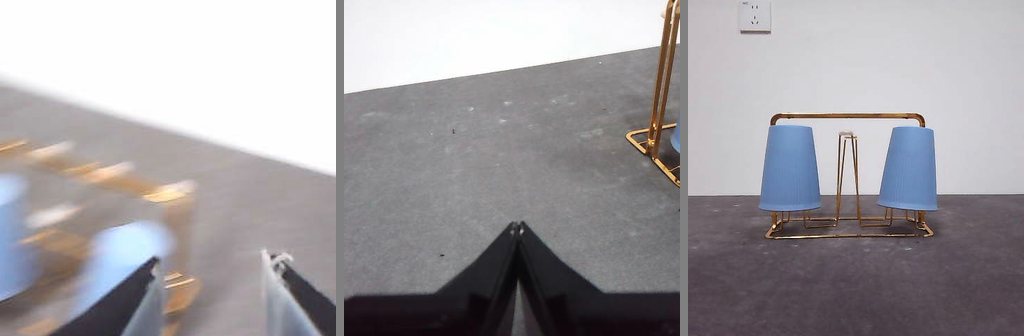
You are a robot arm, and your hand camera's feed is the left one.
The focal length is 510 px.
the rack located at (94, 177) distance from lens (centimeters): 52.3
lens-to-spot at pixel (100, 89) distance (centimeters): 98.1
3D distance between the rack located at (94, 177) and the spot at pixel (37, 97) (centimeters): 56.2
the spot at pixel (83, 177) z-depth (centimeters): 53.2
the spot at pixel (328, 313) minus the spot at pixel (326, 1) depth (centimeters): -64.6
